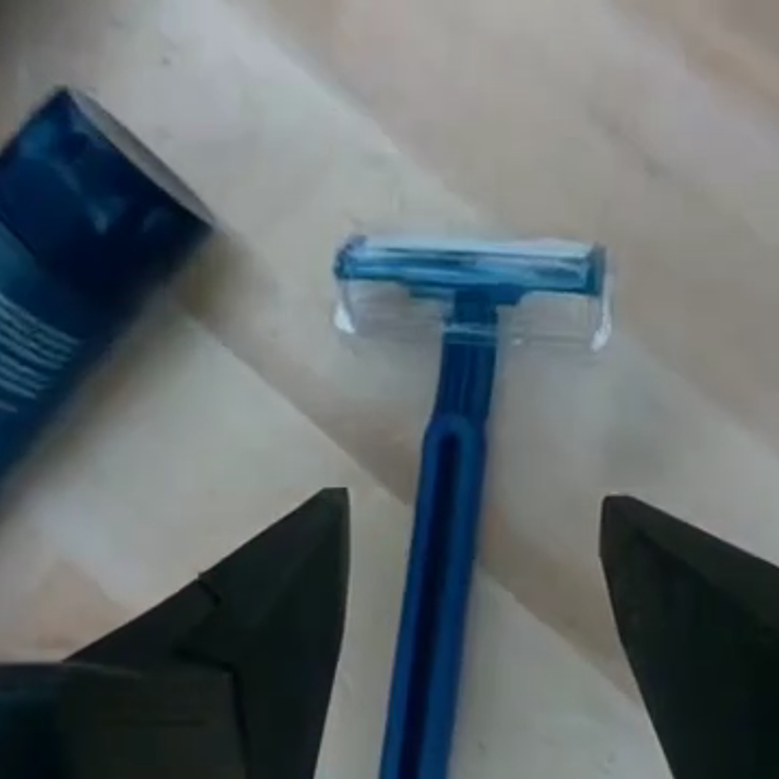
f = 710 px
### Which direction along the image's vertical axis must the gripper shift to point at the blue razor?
I'd say up.

